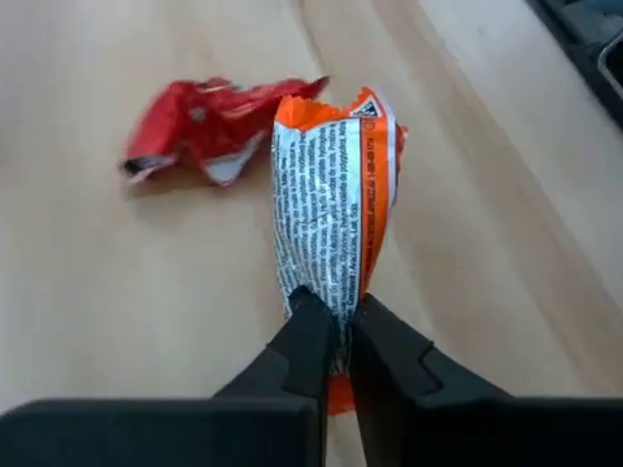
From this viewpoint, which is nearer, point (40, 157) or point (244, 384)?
point (244, 384)

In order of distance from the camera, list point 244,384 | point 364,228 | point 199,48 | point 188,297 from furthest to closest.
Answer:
point 199,48
point 188,297
point 364,228
point 244,384

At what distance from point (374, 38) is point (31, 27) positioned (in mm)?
148

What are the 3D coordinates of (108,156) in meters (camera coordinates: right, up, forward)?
(-0.073, 0.028, 0.148)

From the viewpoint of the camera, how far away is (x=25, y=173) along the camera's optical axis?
0.14 meters

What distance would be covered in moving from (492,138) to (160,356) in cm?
16.3

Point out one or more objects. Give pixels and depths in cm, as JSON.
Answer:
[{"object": "orange candy packet", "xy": [330, 182], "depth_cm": 9.9}, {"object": "red candy", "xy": [210, 119], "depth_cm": 14.1}]

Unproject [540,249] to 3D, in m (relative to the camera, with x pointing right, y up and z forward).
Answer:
(0.091, -0.007, 0.169)

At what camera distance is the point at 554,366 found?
148mm

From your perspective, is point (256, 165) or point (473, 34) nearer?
point (256, 165)

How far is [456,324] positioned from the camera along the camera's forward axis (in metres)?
0.15

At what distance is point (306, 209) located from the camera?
0.334ft

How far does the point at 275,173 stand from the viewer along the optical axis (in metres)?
0.11

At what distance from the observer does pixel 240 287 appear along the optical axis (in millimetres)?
137

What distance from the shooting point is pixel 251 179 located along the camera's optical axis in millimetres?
155

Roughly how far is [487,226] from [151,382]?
0.13m

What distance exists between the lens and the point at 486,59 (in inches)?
8.42

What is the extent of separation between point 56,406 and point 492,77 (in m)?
0.23
